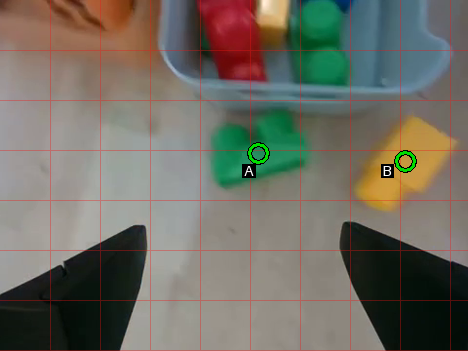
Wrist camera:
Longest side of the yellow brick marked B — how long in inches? 2.3
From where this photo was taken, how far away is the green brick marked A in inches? 8.0
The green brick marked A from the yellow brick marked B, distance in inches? 3.5
